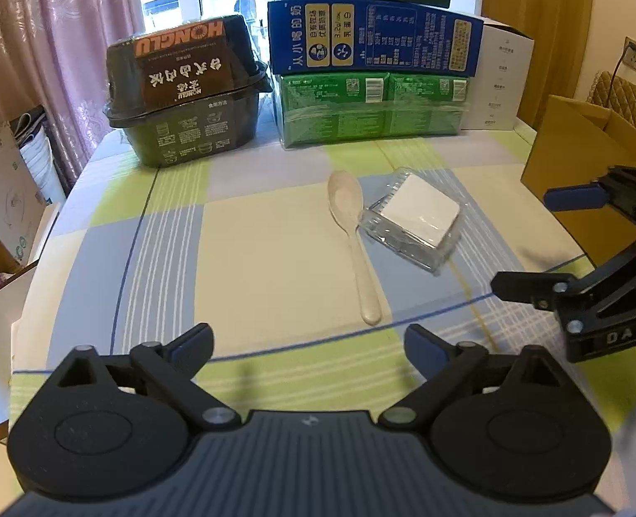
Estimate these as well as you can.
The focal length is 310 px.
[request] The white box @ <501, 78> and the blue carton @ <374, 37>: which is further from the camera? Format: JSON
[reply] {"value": "white box"}
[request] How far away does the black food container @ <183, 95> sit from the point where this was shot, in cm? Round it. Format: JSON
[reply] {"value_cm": 28}
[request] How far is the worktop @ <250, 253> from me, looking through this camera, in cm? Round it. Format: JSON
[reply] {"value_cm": 26}
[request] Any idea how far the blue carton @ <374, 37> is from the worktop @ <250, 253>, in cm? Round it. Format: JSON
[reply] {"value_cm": 28}
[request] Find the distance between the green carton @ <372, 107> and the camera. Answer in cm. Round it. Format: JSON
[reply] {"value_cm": 34}
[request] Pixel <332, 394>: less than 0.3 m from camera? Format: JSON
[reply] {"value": true}
